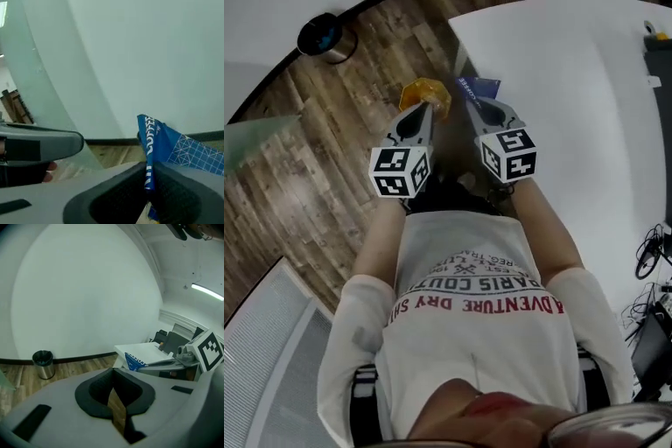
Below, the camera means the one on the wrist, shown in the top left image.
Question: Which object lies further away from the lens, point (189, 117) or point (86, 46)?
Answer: point (86, 46)

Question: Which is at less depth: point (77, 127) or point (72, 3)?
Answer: point (72, 3)

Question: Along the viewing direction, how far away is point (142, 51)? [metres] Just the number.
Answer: 0.877

